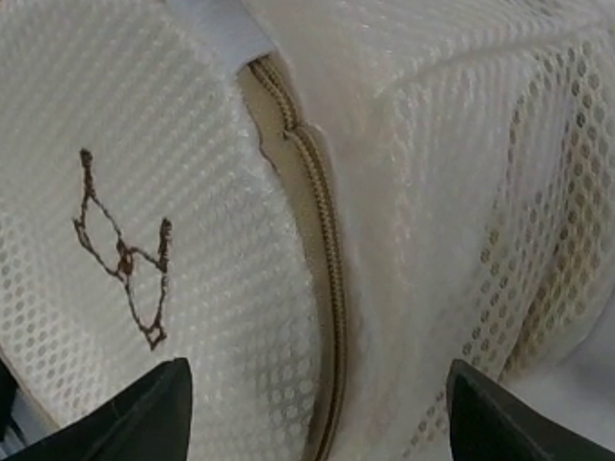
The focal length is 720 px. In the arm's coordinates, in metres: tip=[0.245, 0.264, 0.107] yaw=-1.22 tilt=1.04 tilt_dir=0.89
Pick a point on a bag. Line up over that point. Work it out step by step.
Bag: at (303, 151)
Where the gripper would land: (314, 353)
Offset right in the picture ≈ 0.006 m
Offset up in the picture ≈ 0.040 m
Picture right, in the arm's axes = (cos(yaw), sin(yaw)) = (cos(-1.22), sin(-1.22)) = (0.344, -0.939)
Picture up, in the arm's axes = (-sin(yaw), cos(yaw)) = (0.939, 0.344)
Move = offset right * picture right + offset up * picture up = 0.006 * (0.344, -0.939) + 0.040 * (0.939, 0.344) = (0.040, 0.008) m
New position = tip + move = (0.245, 0.264) + (0.040, 0.008) = (0.285, 0.272) m
Distance to move = sqrt(0.040^2 + 0.008^2) = 0.041 m
Lined up to begin with (within 0.02 m)? 0.041 >= 0.02, so no
